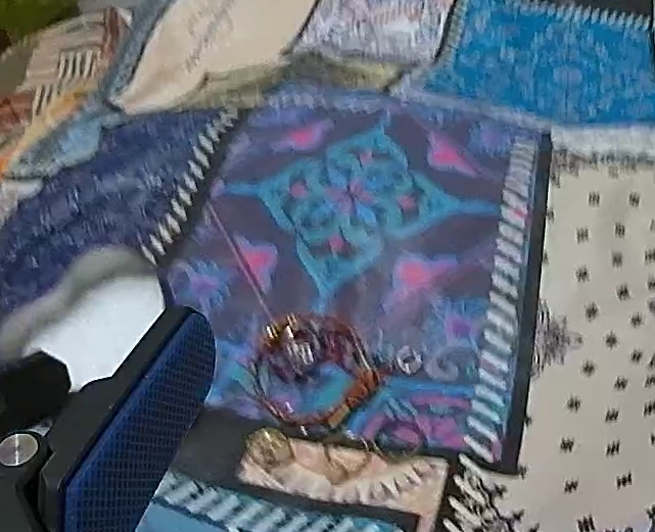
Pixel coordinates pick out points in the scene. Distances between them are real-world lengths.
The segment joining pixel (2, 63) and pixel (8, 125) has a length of 27.4cm.
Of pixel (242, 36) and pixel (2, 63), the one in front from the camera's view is pixel (242, 36).
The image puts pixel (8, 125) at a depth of 101.6cm.
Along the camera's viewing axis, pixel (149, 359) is 10.0cm out.
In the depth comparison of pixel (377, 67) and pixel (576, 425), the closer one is pixel (576, 425).
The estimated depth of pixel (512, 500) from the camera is 23.7cm.
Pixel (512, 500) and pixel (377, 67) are 39.8cm apart.
